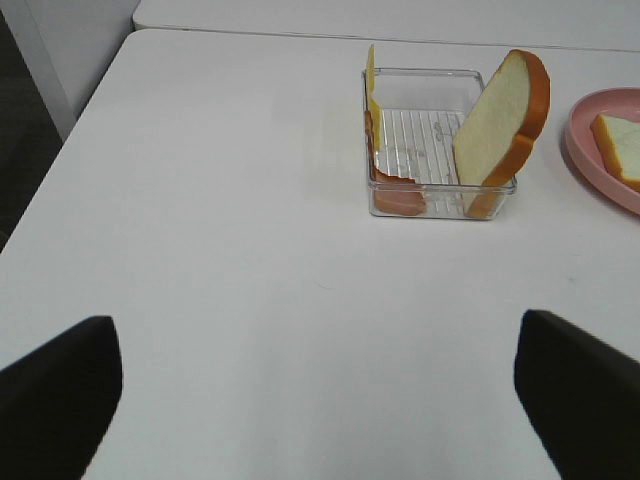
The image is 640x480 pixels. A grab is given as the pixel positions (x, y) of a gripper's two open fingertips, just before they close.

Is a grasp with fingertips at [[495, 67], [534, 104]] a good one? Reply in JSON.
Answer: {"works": false, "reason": "finger_hits_object"}

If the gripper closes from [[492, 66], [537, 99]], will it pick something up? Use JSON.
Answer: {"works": false, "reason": "finger_hits_object"}

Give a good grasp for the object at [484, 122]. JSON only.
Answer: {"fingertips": [[354, 157], [380, 154]]}

